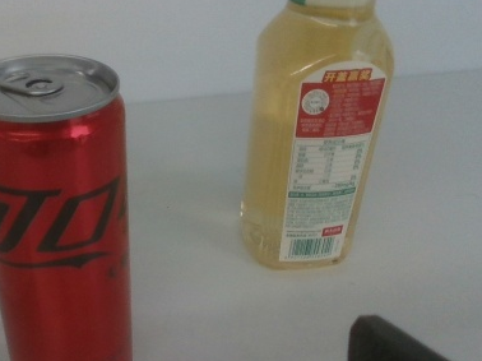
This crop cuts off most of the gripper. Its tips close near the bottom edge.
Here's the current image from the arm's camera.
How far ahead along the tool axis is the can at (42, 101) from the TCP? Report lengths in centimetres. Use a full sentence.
Ignoring sideways offset, the can is ahead of the fingertips along the gripper's pointing direction by 8.6 centimeters.
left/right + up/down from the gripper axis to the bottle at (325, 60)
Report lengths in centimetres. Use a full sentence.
Before approaching the bottle, the arm must first move 7.4 centimeters to the right and 4.0 centimeters up.
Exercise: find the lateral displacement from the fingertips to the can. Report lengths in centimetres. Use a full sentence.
Relative to the jaws, the side-to-side position of the can is 4.1 centimeters to the left.
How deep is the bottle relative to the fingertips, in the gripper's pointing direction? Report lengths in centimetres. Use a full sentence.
The approach-axis offset between the TCP and the bottle is 17.4 centimeters.
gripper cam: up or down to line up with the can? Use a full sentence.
In the wrist camera frame, the gripper points at the can by going up.
